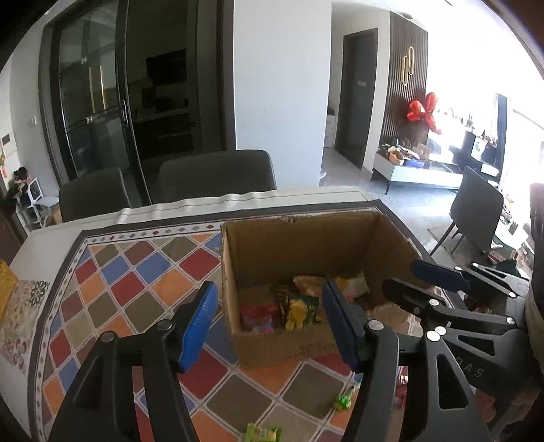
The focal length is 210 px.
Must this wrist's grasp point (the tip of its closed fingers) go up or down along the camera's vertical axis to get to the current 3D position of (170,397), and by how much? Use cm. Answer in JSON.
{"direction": "down", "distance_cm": 1.7}

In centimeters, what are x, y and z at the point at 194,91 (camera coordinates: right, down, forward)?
(-52.1, -97.6, 115.5)

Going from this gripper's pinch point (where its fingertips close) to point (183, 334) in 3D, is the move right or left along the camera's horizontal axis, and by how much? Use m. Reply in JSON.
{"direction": "left", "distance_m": 0.037}

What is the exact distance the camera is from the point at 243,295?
0.335 m

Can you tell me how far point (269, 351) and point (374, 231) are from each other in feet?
0.769

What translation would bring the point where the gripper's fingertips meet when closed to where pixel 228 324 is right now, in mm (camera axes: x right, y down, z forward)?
(-33, 41, 26)

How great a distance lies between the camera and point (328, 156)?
3043 mm

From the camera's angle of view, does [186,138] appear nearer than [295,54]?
No

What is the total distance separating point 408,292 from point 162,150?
3475 millimetres

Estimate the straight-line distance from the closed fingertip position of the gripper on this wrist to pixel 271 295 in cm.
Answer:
21.6

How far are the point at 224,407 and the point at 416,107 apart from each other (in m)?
2.851

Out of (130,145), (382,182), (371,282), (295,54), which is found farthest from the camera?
(382,182)

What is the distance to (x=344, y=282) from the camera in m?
0.321

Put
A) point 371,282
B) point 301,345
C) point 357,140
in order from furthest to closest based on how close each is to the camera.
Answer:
1. point 357,140
2. point 371,282
3. point 301,345

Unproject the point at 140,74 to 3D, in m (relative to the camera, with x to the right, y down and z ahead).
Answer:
(-2.007, -2.440, 2.086)

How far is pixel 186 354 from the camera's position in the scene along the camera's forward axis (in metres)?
0.071

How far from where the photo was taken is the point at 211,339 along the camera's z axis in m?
0.282

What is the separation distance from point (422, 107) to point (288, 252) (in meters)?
2.690

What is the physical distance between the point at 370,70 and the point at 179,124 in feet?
9.337

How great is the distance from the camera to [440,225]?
5.676 feet

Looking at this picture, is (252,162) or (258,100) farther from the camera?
(258,100)

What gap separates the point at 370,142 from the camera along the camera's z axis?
2288mm

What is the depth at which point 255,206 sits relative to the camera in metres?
0.568

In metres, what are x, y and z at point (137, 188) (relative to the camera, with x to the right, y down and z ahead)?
(-1.024, -0.334, 1.361)

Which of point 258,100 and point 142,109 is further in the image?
point 142,109

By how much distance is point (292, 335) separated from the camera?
159mm

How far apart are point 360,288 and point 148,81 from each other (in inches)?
145.45
